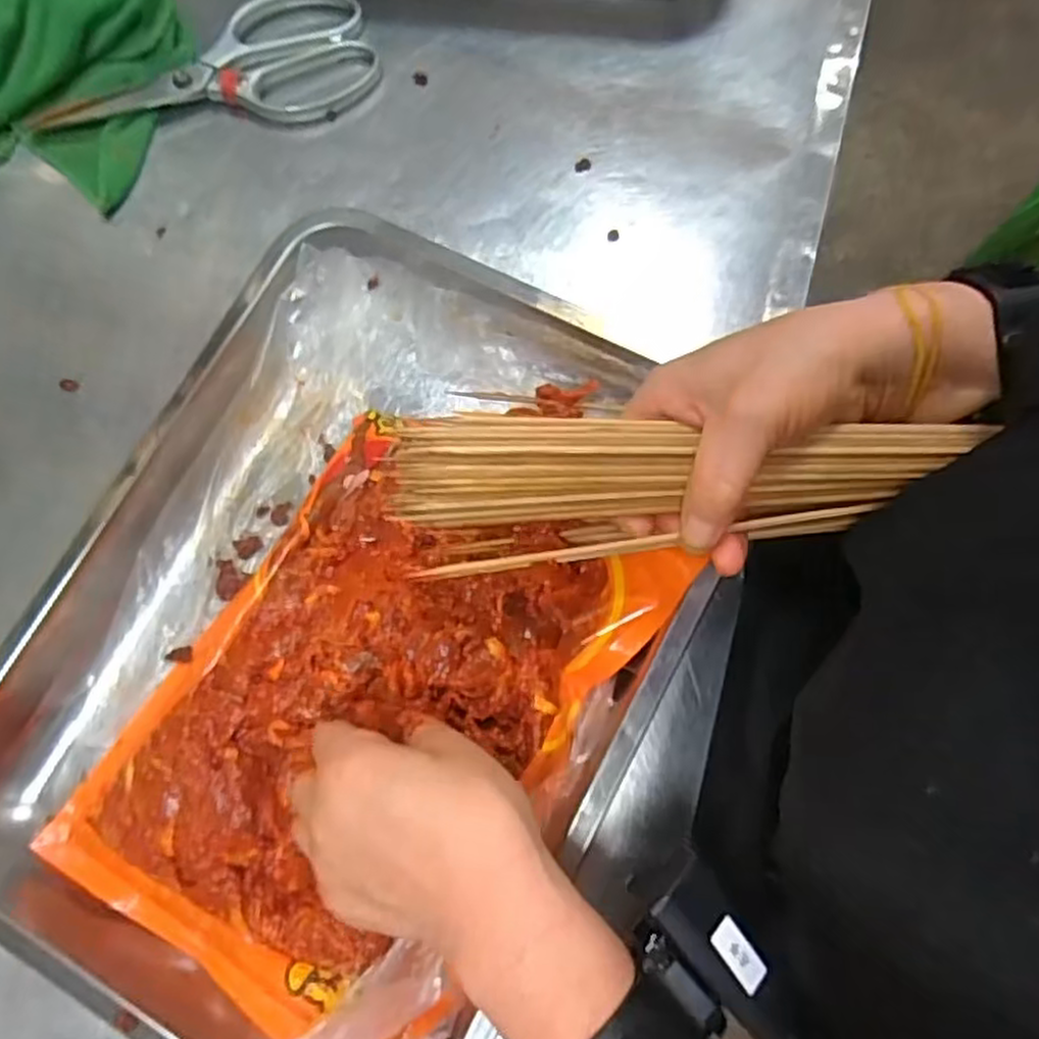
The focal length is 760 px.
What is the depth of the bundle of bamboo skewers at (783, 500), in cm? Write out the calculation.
Edge pixels: (391, 430), (997, 430)
Actual size ≈ 24.3 cm
Apparent size = 997 - 391 = 606 px
Distance = focal length * actual size / apparent size = 760 * 24.3 / 606 = 30.5 cm
